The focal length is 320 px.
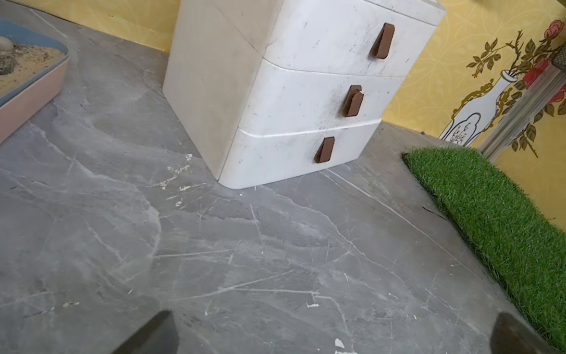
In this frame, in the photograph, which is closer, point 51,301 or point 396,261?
point 51,301

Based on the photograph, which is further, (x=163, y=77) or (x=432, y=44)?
(x=432, y=44)

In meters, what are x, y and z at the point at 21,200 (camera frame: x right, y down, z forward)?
(-0.207, 0.016, 0.296)

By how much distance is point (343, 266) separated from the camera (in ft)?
1.21

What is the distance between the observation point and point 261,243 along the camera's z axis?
35.1cm

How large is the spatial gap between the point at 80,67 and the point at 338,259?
1.273 feet

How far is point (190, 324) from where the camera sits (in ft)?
0.91

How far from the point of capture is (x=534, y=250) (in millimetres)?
528

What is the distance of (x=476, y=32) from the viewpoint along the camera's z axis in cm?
62.6

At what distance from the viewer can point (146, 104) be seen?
17.07 inches

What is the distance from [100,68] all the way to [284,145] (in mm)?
265

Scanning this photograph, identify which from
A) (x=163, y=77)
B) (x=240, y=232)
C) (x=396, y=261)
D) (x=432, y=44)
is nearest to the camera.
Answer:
(x=240, y=232)

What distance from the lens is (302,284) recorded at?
33.5cm

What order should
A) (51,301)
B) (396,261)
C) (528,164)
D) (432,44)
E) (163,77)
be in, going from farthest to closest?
(528,164), (432,44), (163,77), (396,261), (51,301)

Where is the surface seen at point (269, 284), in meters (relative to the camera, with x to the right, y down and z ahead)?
(-0.010, 0.095, 0.324)

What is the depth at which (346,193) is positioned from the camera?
46.3 centimetres

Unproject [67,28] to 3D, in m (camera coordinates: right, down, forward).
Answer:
(-0.290, -0.193, 0.475)

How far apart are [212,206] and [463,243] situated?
39.0 centimetres

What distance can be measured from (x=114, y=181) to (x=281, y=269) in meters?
0.18

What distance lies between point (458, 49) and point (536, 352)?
736 mm

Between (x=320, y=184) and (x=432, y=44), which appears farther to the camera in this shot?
(x=432, y=44)

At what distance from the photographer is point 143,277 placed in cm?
28.8

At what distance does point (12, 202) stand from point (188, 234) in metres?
0.13
